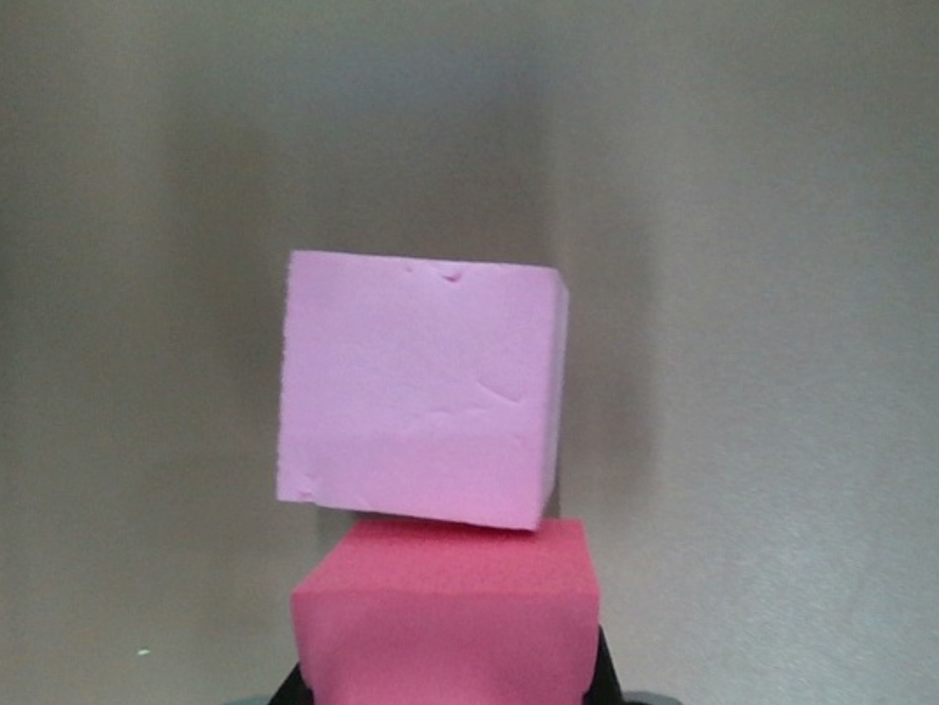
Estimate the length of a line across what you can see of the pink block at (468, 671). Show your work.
True size ≈ 5.4 cm
Opposite edges: (302, 671), (591, 671)
Apparent size = 591 - 302 = 289 px
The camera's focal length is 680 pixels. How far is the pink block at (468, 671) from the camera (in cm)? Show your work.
Distance from the camera = focal length * true size / apparent size = 680 * 5.4 / 289 = 12.7 cm
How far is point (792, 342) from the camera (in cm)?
19.9
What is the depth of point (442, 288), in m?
0.15
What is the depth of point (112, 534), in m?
0.24
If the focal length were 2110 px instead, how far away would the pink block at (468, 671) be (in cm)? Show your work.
Distance from the camera = focal length * true size / apparent size = 2110 * 5.4 / 289 = 39.4 cm
